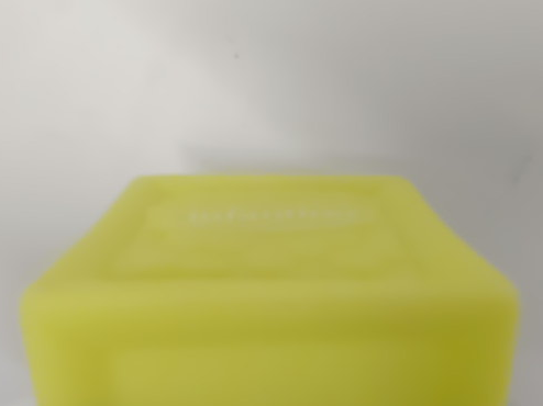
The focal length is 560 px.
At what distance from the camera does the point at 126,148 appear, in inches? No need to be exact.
The point at 126,148 sits about 5 in away.
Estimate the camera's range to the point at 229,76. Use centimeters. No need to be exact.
13 cm.
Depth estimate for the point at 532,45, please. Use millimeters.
131 mm.
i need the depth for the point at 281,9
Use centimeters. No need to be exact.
13 cm or so.
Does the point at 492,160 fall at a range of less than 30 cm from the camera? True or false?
True
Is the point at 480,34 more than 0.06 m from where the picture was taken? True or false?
True
